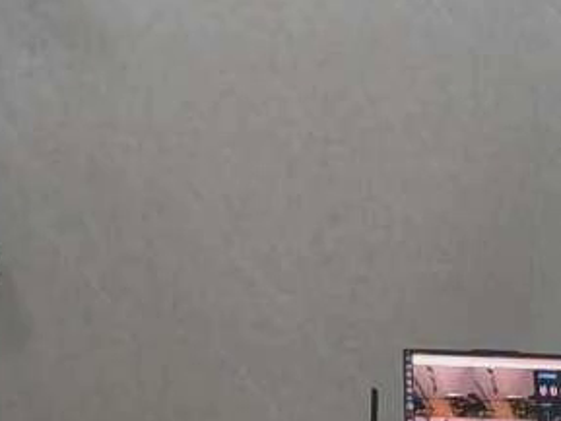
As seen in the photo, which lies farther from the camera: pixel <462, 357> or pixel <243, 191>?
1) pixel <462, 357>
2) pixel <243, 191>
2

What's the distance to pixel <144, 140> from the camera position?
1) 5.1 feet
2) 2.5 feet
1

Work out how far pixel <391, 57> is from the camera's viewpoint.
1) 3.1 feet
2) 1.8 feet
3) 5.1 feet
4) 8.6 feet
3

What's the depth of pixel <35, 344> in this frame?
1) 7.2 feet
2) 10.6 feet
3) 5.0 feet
3

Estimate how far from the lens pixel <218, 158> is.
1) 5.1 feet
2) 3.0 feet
1

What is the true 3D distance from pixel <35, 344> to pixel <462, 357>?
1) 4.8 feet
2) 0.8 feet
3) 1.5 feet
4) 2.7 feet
4

